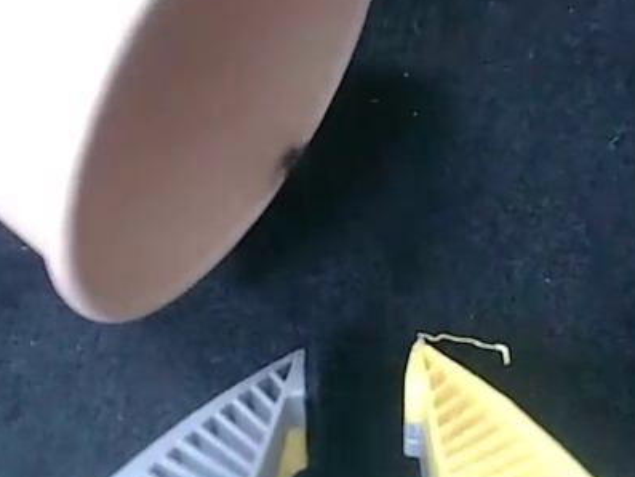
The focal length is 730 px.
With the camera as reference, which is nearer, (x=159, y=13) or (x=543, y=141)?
(x=159, y=13)

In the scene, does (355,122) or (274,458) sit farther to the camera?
(355,122)

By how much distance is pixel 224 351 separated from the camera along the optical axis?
148 mm

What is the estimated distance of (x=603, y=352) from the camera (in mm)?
138

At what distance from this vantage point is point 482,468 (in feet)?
0.295

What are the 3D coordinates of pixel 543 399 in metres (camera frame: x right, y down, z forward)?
(0.044, 0.031, 0.139)

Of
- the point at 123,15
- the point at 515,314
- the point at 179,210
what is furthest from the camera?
the point at 515,314

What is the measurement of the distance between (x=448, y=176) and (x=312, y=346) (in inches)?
1.73

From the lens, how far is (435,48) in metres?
0.149

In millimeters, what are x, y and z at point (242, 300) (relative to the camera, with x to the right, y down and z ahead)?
(-15, 13, 149)

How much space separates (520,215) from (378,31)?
4.8 cm

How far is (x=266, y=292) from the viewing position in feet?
0.487

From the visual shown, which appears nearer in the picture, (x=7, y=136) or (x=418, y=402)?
(x=7, y=136)

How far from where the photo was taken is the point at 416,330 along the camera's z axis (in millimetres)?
144

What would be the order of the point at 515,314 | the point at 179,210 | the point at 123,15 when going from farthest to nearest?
the point at 515,314, the point at 179,210, the point at 123,15

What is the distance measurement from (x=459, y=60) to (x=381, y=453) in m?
0.081

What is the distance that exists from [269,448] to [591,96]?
0.307 feet

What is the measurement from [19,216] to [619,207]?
0.108m

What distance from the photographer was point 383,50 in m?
0.151

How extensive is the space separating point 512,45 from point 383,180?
1.51 inches

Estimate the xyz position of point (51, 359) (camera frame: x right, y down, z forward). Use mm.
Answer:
(-54, 25, 153)

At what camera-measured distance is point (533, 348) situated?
14.0 cm

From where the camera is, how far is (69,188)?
80 mm
